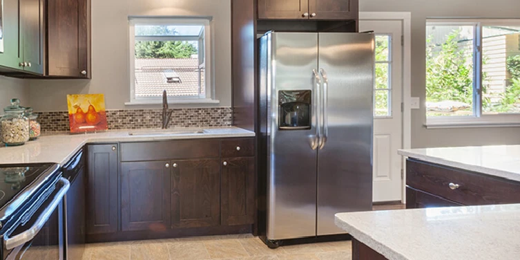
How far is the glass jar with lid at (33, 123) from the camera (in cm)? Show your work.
Edge pixels: (31, 107), (35, 139)
Real size ≈ 22.9 cm
Apparent size = √((35 - 31)² + (139 - 107)²) = 32 px
Focal length ≈ 430 px
Depth = focal length · real size / apparent size = 430 · 22.9 / 32 = 307.7 cm
